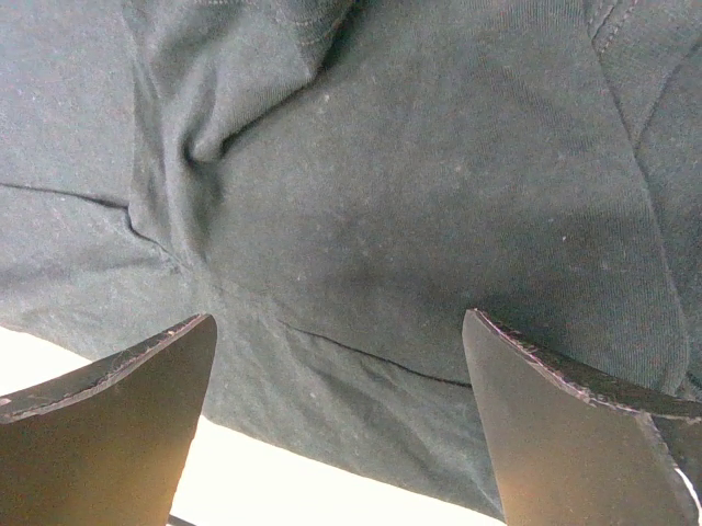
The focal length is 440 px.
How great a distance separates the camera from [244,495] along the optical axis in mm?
278

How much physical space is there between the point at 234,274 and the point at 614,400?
6.54 inches

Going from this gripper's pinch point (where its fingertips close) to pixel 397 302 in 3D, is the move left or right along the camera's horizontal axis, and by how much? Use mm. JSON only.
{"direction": "right", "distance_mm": 23}

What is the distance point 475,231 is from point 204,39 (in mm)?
124

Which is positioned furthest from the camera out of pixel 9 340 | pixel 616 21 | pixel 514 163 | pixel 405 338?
pixel 9 340

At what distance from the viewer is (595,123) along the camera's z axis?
4.75 inches

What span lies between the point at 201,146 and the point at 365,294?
93mm

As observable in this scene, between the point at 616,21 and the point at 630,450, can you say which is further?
the point at 616,21

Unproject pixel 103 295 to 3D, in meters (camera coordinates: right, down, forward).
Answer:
(-0.151, 0.018, 0.261)

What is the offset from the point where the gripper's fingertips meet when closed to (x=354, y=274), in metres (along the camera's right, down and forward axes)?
(0.006, -0.016, 0.025)

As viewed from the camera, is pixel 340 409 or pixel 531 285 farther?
pixel 340 409

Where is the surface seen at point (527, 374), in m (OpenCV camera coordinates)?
(0.039, 0.024, 0.096)

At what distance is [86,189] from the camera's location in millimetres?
229

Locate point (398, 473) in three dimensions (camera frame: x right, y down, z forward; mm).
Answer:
(22, 99, 205)

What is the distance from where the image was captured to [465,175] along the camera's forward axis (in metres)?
0.141

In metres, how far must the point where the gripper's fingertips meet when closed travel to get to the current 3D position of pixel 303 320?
0.050

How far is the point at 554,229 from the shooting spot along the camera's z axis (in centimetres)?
13.6

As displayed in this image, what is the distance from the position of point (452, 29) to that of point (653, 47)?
0.052 meters

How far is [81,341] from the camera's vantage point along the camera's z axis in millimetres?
294

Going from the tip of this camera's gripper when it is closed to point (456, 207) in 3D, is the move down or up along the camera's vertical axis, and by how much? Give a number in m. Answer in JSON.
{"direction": "up", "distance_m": 0.039}

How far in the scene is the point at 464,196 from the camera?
144 millimetres

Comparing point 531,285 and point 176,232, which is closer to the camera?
point 531,285

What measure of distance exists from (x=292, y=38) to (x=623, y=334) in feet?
0.480

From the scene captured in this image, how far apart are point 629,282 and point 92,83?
0.233 m

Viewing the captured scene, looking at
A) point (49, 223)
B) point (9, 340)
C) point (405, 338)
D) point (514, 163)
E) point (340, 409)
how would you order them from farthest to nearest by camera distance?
point (9, 340) → point (49, 223) → point (340, 409) → point (405, 338) → point (514, 163)

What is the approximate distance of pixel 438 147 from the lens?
0.142 m

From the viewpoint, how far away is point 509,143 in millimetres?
132
